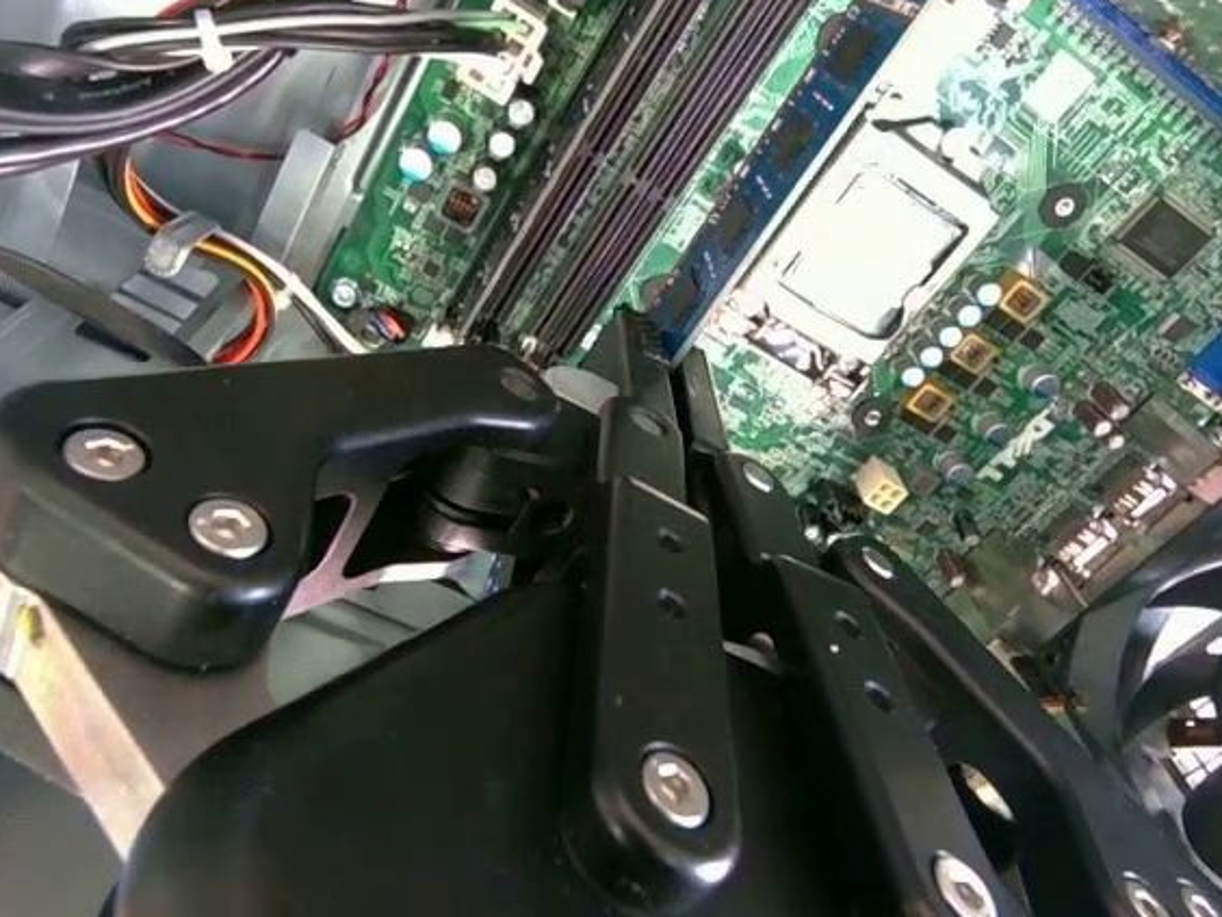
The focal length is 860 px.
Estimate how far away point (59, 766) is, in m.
0.081
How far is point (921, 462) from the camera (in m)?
0.262
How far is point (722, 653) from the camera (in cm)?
8.2
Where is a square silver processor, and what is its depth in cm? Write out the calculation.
Location: (887, 224)
Opposite edges: (805, 332), (937, 160)
Size in the image = sqrt((937 - 805)**2 + (332 - 160)**2) = 217 px
Physical size ~ 5.3 cm
Depth = focal length * physical size / size in the image = 860 * 5.3 / 217 = 21.0 cm
